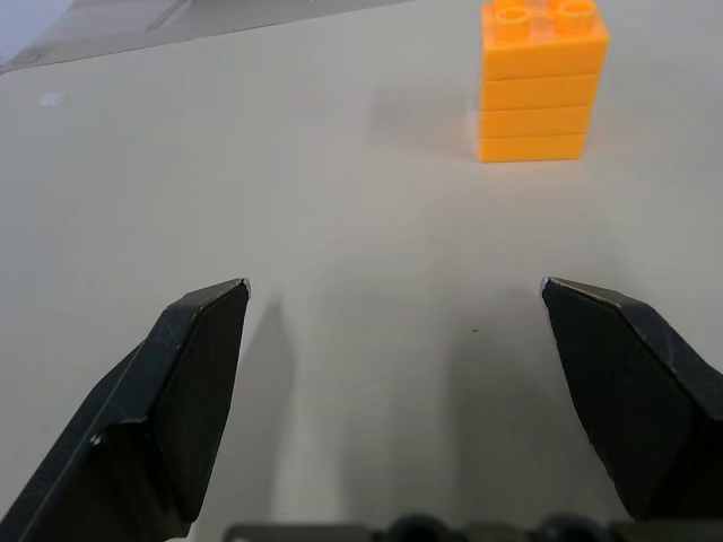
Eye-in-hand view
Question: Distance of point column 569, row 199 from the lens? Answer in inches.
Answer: 5.2

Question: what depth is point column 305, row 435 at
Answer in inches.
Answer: 4.0

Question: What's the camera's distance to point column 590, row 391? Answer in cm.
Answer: 7.9

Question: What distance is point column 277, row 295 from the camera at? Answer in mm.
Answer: 129

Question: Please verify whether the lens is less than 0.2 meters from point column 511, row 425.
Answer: Yes

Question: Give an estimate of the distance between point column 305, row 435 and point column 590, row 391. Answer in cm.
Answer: 6.0

